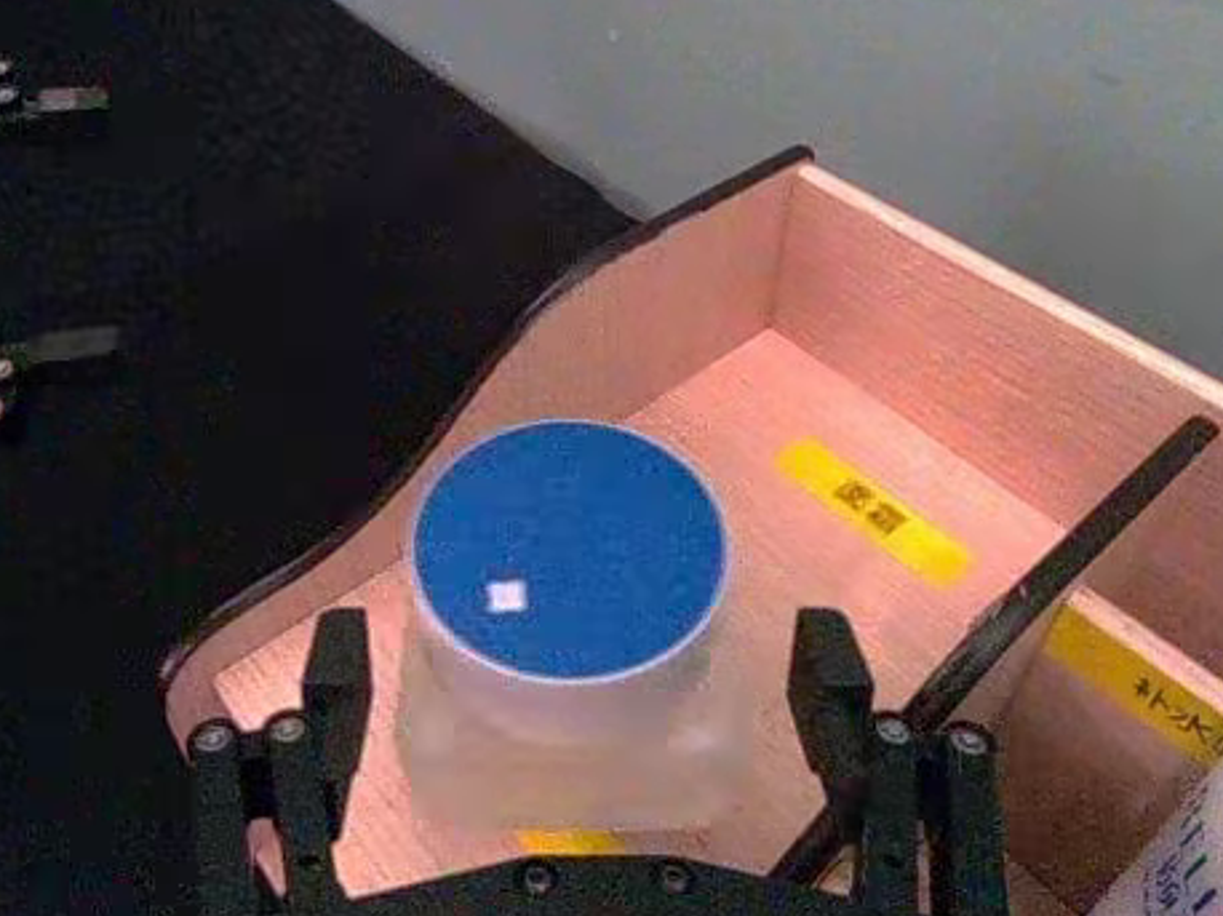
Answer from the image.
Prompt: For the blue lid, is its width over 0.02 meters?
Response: Yes

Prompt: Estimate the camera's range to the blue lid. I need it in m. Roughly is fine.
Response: ~0.16 meters

